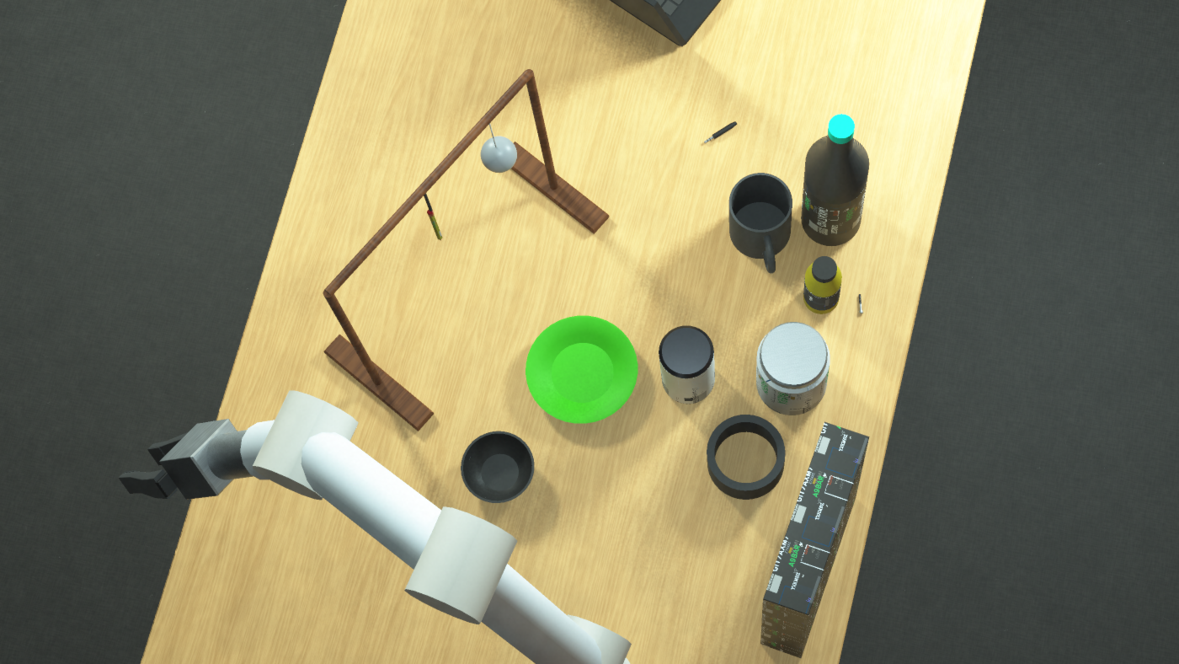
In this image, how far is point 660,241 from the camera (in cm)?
279.4

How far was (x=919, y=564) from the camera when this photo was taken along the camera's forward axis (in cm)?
329.0

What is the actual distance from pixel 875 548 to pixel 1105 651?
0.366 m

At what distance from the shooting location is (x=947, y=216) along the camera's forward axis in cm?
345.1

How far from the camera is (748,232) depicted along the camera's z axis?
8.841 feet

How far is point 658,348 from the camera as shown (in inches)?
103.50

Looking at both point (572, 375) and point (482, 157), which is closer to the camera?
point (482, 157)

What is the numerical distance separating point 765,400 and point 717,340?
106 millimetres

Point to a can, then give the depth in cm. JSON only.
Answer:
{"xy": [687, 364], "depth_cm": 261.6}

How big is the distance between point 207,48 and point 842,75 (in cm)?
123.8

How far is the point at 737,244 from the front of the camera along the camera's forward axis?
2767mm

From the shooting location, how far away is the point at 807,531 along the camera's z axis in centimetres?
237.1

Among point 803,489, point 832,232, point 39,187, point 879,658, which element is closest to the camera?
point 803,489

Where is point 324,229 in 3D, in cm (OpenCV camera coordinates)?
(-34.1, -13.2, 282.9)

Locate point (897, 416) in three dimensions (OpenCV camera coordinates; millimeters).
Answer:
(470, 129, 3360)

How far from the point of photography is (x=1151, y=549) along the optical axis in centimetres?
327.4

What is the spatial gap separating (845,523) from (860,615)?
69.0cm

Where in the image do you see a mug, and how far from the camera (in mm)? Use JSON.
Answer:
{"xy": [760, 216], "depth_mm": 2791}
